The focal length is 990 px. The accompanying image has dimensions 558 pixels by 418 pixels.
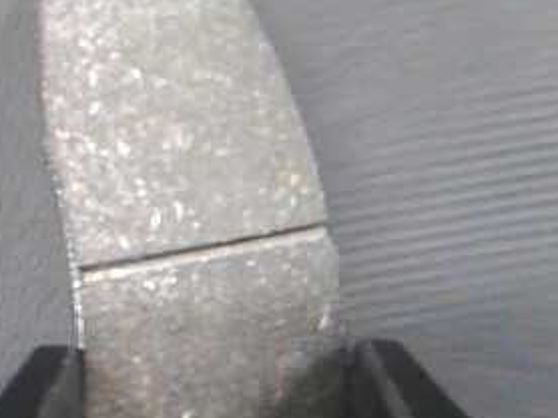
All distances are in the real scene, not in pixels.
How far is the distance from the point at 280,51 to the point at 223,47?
0.04 meters

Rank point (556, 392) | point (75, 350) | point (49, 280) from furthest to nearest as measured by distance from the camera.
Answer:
point (556, 392) > point (49, 280) > point (75, 350)

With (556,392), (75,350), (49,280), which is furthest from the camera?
(556,392)

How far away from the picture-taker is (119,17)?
123 mm

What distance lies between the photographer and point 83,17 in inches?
4.74

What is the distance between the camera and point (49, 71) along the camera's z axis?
119 millimetres

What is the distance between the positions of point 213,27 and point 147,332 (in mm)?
40

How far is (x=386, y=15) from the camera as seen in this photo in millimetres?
167

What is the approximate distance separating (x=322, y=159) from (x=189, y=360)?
0.190 ft

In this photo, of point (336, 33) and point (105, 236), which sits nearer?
point (105, 236)

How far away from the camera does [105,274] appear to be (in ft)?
0.39

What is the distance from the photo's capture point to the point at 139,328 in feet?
0.39

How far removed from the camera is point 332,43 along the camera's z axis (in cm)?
16.6

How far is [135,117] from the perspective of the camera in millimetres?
121

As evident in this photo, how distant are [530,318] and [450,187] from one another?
0.089ft

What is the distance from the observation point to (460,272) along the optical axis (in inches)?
6.83

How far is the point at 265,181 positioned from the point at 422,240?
0.185 feet

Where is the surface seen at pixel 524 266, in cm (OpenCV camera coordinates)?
(4.2, 1.0, 17.6)

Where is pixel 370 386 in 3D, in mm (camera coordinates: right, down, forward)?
(10, 20, 114)

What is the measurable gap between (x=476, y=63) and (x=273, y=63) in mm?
55

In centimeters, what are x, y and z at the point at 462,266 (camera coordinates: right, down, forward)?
(3.1, 1.0, 17.3)

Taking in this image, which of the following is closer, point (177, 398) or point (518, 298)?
point (177, 398)

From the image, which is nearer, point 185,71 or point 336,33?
point 185,71
